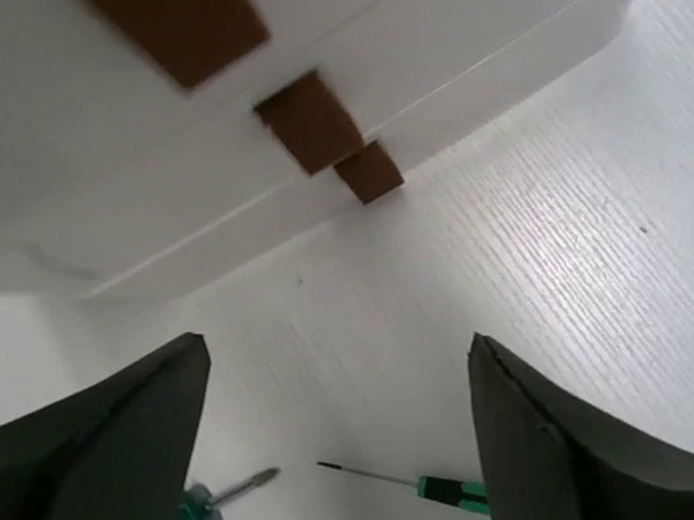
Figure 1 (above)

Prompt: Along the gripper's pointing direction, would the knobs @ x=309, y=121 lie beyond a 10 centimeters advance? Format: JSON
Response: {"value": false}

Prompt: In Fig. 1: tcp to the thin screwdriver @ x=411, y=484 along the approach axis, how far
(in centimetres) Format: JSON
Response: {"value_cm": 2.8}

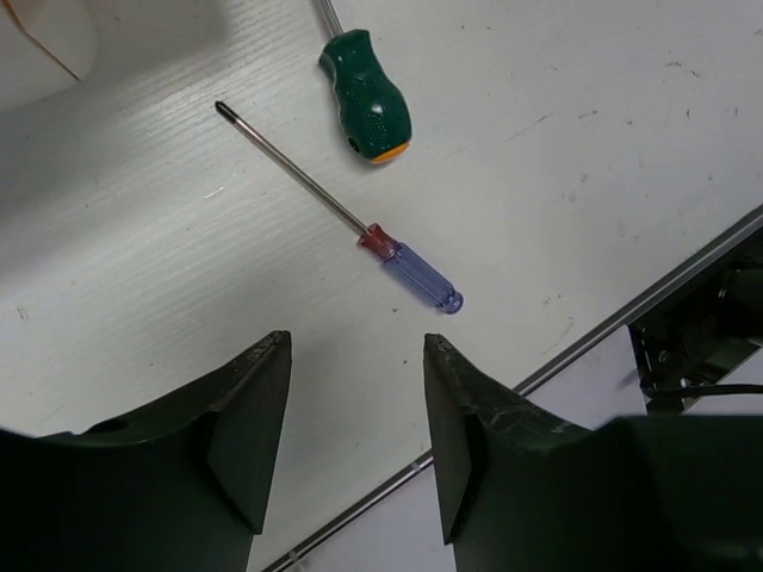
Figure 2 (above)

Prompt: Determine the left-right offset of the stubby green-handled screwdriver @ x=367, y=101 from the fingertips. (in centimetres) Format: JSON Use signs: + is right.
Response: {"right_cm": 0.2}

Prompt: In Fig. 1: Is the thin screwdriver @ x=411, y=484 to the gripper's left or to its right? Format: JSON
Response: {"value": "right"}

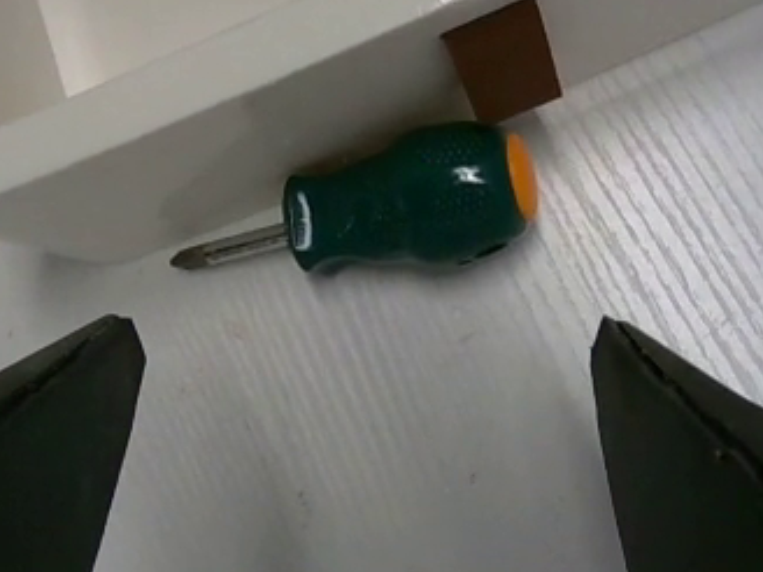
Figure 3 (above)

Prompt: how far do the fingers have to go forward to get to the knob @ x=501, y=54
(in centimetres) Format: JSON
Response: {"value_cm": 6.6}

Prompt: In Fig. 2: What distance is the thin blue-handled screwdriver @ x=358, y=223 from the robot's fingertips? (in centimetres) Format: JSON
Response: {"value_cm": 12.2}

